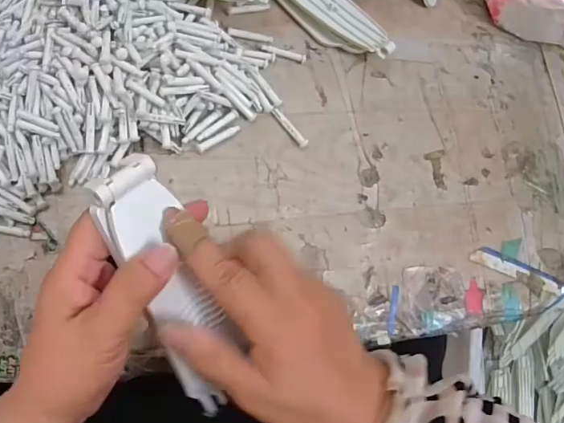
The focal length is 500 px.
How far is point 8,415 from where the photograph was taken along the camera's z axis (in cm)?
21.8

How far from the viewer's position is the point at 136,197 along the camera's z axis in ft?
0.78

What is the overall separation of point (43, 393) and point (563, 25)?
589 mm

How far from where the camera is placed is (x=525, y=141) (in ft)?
1.53

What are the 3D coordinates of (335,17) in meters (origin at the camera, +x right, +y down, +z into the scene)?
(0.055, -0.176, 0.427)

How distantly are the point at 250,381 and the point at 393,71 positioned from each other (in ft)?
1.06

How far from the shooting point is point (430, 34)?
469mm

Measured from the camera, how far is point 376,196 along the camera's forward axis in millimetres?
410

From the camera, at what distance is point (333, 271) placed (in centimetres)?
38.8

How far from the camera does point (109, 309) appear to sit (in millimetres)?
221

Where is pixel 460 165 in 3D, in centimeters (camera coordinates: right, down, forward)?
(16.7, -4.5, 43.7)

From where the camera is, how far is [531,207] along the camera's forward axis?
1.471 ft

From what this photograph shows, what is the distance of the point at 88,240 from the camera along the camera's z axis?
237 mm

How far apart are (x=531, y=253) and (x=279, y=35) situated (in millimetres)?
311

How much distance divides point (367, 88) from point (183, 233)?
0.862 ft

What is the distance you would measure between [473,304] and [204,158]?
26.2cm

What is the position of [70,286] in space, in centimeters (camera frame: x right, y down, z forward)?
(-10.3, 3.6, 22.4)
